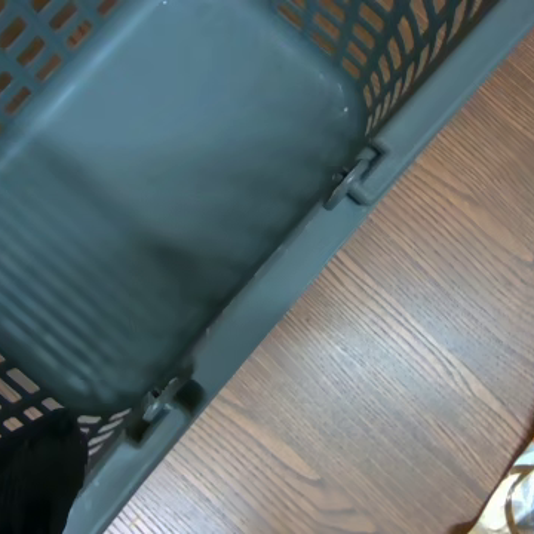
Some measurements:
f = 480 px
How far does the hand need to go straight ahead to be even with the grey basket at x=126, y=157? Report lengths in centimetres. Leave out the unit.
32.5
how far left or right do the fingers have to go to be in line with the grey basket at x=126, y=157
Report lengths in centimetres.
left: 16.1
